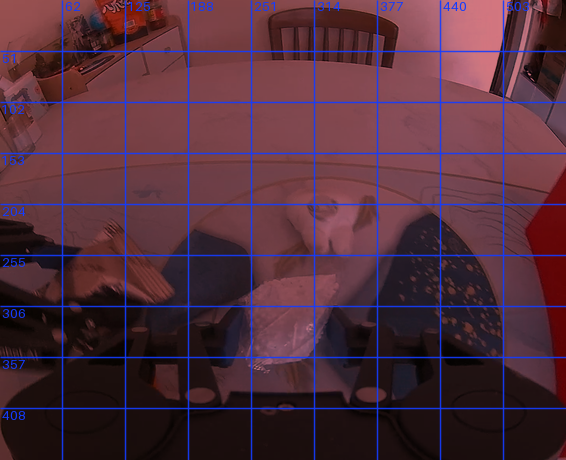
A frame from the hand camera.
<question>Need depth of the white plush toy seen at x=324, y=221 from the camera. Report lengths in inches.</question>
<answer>7.0 inches</answer>
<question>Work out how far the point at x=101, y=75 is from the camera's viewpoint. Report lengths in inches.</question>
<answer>20.8 inches</answer>
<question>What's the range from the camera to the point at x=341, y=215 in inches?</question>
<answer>7.1 inches</answer>
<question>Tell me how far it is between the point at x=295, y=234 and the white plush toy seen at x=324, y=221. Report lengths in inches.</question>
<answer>1.1 inches</answer>
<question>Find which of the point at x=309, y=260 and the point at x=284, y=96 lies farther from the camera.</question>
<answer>the point at x=284, y=96</answer>
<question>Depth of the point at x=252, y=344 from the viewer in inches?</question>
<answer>4.8 inches</answer>
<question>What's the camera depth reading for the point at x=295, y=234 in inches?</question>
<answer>7.8 inches</answer>
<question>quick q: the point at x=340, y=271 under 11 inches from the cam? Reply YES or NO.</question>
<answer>YES</answer>
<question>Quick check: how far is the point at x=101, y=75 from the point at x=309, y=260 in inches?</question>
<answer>27.4 inches</answer>
